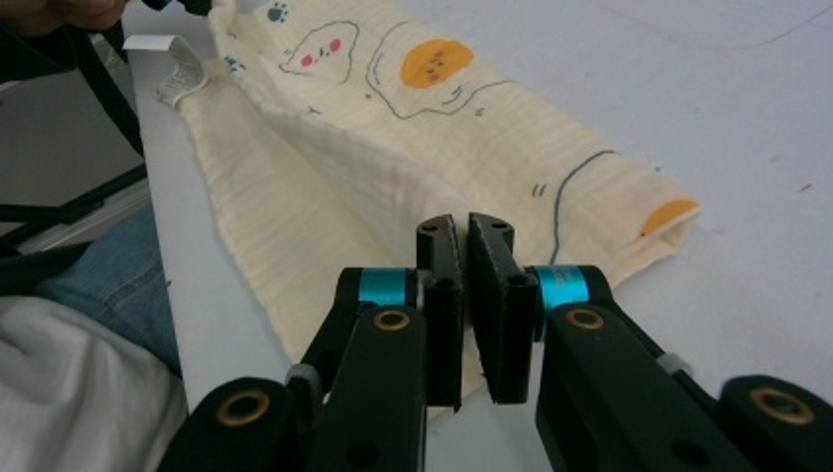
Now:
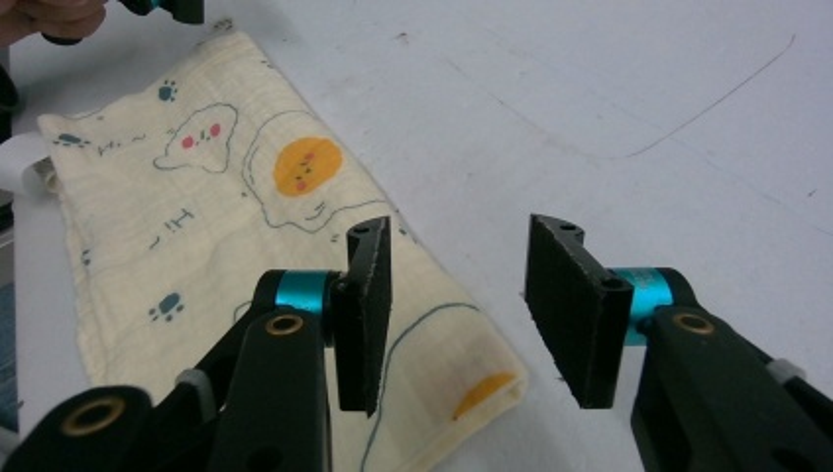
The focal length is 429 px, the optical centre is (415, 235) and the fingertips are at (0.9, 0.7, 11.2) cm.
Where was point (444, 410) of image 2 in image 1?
[630, 228]
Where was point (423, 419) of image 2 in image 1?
[608, 237]
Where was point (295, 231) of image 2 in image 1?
[431, 116]
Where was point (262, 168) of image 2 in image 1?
[387, 70]
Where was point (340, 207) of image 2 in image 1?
[481, 86]
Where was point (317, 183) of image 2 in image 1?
[451, 72]
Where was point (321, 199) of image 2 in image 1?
[458, 84]
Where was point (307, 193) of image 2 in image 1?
[441, 82]
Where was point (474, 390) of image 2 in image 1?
[660, 210]
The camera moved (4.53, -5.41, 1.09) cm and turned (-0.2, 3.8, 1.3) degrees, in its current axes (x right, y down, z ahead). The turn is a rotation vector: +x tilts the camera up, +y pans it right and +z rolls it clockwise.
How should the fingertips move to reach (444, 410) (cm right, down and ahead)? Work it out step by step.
Same point in image 1: (630, 228)
Lens distortion: small
With the camera's turn undone = (630, 228) rotated by (0.2, -3.8, -1.3) degrees = (595, 222)
Disparity in y = 222 - 410 = -188 px
Pixels from centre = 222 - 235 = -13 px
Depth = (focal length · move down - pixels from centre · move ahead) / disparity = (429 · (-5.41) - (-13) · 1.09) / (-188) = (-2320.89 - (-14.17)) / (-188) = -2306.72 / (-188) = 12.3 cm
Right of the camera = (x - centre x) · depth / focal length = (444 - 415) · 12.3 / 429 = 0.8 cm
Down from the camera = (y - centre y) · depth / focal length = (410 - 235) · 12.3 / 429 = 5.0 cm
Offset = (right, down, depth) - fingertips = (0.8, 5.0, 12.3) - (0.9, 0.7, 11.2) = (-0.1, 4.3, 1.1) cm
If I closed now, would that point be between the fingertips? no
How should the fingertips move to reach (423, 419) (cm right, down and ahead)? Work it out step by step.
Same point in image 1: (608, 237)
Lens distortion: small
With the camera's turn undone = (608, 237) rotated by (0.2, -3.8, -1.3) degrees = (575, 232)
Disparity in y = 232 - 419 = -187 px
Pixels from centre = 232 - 235 = -3 px
Depth = (focal length · move down - pixels from centre · move ahead) / disparity = (429 · (-5.41) - (-3) · 1.09) / (-187) = (-2320.89 - (-3.27)) / (-187) = -2317.62 / (-187) = 12.4 cm
Right of the camera = (x - centre x) · depth / focal length = (423 - 415) · 12.4 / 429 = 0.2 cm
Down from the camera = (y - centre y) · depth / focal length = (419 - 235) · 12.4 / 429 = 5.3 cm
Offset = (right, down, depth) - fingertips = (0.2, 5.3, 12.4) - (0.9, 0.7, 11.2) = (-0.7, 4.6, 1.2) cm
If I closed now, would that point be between the fingertips? no
